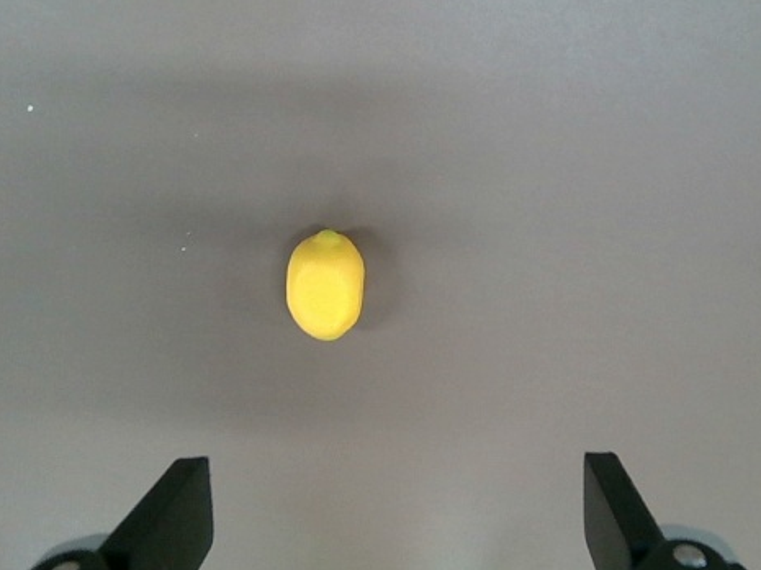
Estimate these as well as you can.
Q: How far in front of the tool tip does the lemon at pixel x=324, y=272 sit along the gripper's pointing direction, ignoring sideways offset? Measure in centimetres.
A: Approximately 32.3 cm
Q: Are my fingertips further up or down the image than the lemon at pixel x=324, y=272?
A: Down
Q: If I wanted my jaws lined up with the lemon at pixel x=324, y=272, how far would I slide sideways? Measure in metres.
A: Left: 0.074 m
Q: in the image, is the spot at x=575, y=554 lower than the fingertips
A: Yes
